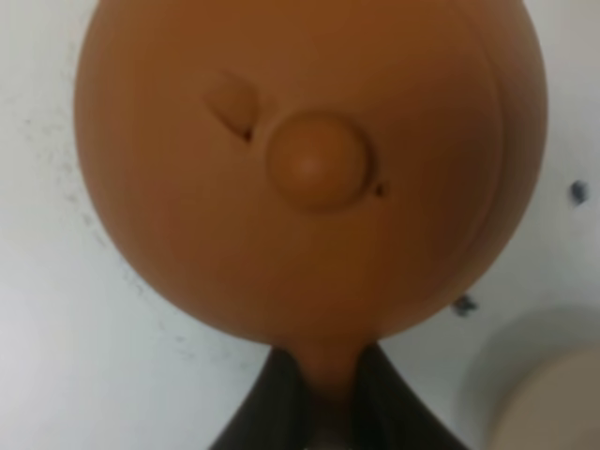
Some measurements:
- Between pixel (33, 108) and pixel (251, 410), which is at greater depth?
- pixel (33, 108)
- Between pixel (585, 256) and pixel (76, 195), which is at greater depth?
- pixel (585, 256)
- Between pixel (130, 397) and pixel (574, 99), which is at greater depth?
- pixel (574, 99)
- Using depth, how far is pixel (564, 356) from pixel (574, 99)?
- 10.9cm
- Pixel (564, 356) is how far from the camera?
- 22.9cm
- Measure pixel (130, 397) to pixel (251, 410), straight line.
- 13.1cm
- Can you estimate how far pixel (585, 256) is from pixel (76, 195)?
- 20.5cm
